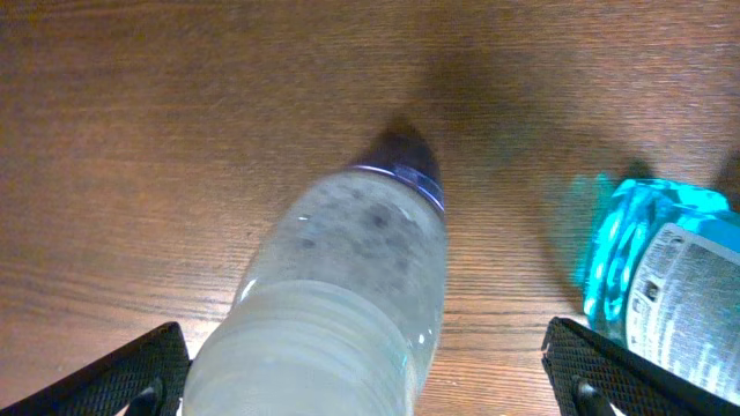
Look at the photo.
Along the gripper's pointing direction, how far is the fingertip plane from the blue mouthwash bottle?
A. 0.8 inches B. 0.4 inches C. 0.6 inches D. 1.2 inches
D
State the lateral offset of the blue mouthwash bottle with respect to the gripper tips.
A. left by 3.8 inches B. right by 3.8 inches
B
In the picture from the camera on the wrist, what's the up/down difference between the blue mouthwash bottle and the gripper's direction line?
up by 0.1 inches
